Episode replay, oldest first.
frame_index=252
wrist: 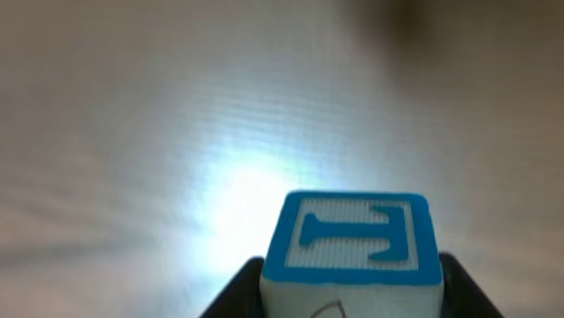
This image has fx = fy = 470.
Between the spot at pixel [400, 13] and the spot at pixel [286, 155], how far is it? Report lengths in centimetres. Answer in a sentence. Between the spot at pixel [286, 155] and the spot at pixel [400, 13], the distance is 6.6 centimeters.
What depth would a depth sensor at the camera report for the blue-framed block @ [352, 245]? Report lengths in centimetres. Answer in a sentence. The distance between the lens and the blue-framed block @ [352, 245] is 8.4 centimeters.
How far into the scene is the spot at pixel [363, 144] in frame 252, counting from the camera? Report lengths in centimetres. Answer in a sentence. The estimated depth of the spot at pixel [363, 144] in frame 252 from the camera is 17.2 centimeters.
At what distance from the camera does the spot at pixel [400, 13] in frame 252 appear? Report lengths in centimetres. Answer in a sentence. The range from the camera to the spot at pixel [400, 13] in frame 252 is 15.6 centimeters.
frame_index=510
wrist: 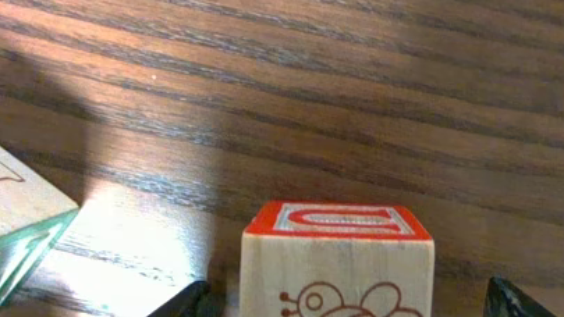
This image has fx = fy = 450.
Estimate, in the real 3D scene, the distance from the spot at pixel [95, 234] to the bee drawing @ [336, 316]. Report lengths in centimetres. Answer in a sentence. The estimated distance from the bee drawing @ [336, 316] to the spot at pixel [95, 234] is 6.0 centimeters.
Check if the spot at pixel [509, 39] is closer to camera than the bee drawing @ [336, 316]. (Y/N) N
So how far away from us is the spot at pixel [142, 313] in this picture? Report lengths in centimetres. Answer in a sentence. Measured from the camera, the spot at pixel [142, 313] is 10.4 centimeters away.
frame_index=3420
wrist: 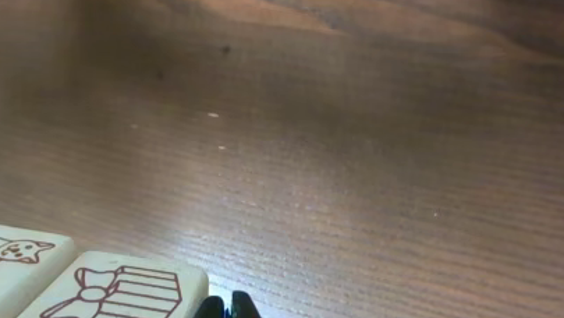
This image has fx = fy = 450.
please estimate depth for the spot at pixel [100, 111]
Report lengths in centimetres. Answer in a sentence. The spot at pixel [100, 111] appears at a camera distance of 23.9 centimeters.
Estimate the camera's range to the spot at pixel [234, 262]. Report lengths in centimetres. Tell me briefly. The depth of the spot at pixel [234, 262] is 22.4 centimeters.
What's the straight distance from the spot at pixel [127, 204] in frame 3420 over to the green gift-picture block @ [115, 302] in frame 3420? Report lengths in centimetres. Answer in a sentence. The segment joining the spot at pixel [127, 204] in frame 3420 and the green gift-picture block @ [115, 302] in frame 3420 has a length of 15.6 centimeters.
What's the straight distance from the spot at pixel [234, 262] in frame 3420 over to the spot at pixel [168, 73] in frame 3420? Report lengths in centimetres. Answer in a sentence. Going straight from the spot at pixel [234, 262] in frame 3420 to the spot at pixel [168, 73] in frame 3420 covers 10.6 centimeters.
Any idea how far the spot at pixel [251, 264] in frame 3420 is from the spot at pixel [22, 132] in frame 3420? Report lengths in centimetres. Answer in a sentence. Taking depth into account, the spot at pixel [251, 264] in frame 3420 and the spot at pixel [22, 132] in frame 3420 are 15.0 centimeters apart.
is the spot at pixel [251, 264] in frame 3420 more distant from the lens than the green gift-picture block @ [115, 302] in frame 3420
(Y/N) Y
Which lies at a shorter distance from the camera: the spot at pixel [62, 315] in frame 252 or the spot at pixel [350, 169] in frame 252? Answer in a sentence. Measured from the camera, the closer of the spot at pixel [62, 315] in frame 252 and the spot at pixel [350, 169] in frame 252 is the spot at pixel [350, 169] in frame 252.
